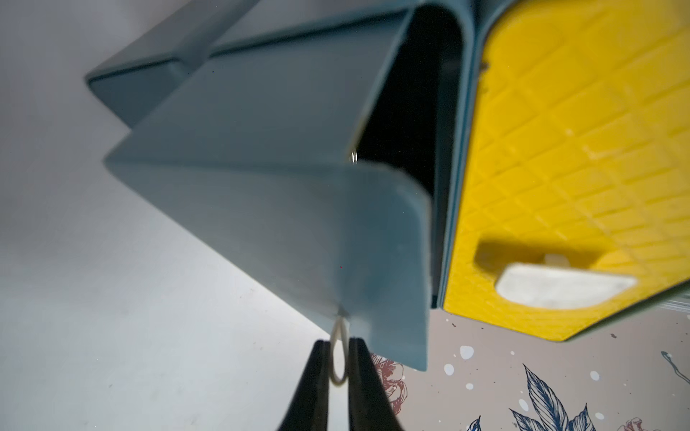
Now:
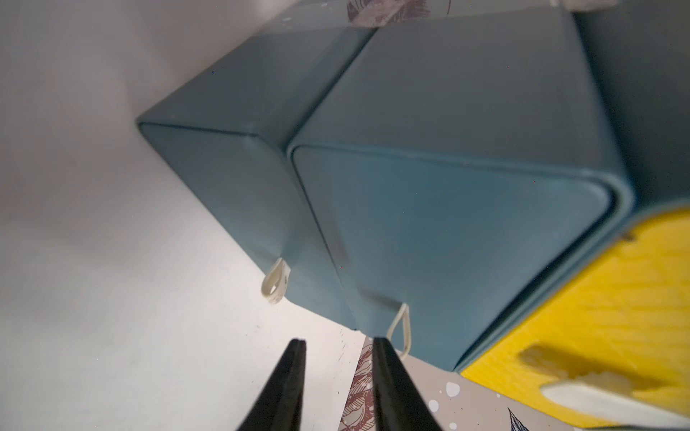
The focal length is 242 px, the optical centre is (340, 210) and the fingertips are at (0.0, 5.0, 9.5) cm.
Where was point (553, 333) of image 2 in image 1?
[487, 219]
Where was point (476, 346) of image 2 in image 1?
[439, 264]
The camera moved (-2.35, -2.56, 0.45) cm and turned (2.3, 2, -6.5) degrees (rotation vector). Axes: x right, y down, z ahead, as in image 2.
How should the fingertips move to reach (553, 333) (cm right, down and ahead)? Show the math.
In image 1: (487, 219)
Lens distortion: small
Corrected for the turn = (487, 219) rotated by (-2.3, -2, 6.5) degrees = (474, 244)
Parallax in y = 244 - 333 = -89 px
Pixels from centre = 244 - 210 = 34 px
Depth = (focal length × move down - pixels from centre × move ahead) / parallax = (242 × (-2.56) - 34 × 0.45) / (-89) = (-619.52 - 15.3) / (-89) = -634.82 / (-89) = 7.1 cm
Right of the camera ≈ 6.3 cm
Down from the camera ≈ 3.4 cm
Offset = (right, down, depth) - fingertips = (6.3, 3.4, 7.1) - (0.0, 5.0, 9.5) = (6.3, -1.6, -2.4) cm
Would closing now pinch that exact spot? no
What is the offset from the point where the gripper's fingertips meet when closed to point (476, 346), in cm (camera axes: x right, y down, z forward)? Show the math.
In image 1: (439, 264)
Lens distortion: small
Corrected for the turn = (439, 264) rotated by (-2.3, -2, 6.5) degrees = (423, 284)
Parallax in y = 284 - 346 = -62 px
Pixels from centre = 284 - 210 = 74 px
Depth = (focal length × move down - pixels from centre × move ahead) / parallax = (242 × (-2.56) - 74 × 0.45) / (-62) = (-619.52 - 33.3) / (-62) = -652.82 / (-62) = 10.5 cm
Right of the camera ≈ 5.9 cm
Down from the camera ≈ 5.5 cm
Offset = (right, down, depth) - fingertips = (5.9, 5.5, 10.5) - (0.0, 5.0, 9.5) = (5.9, 0.5, 1.0) cm
Would closing now pinch that exact spot? no
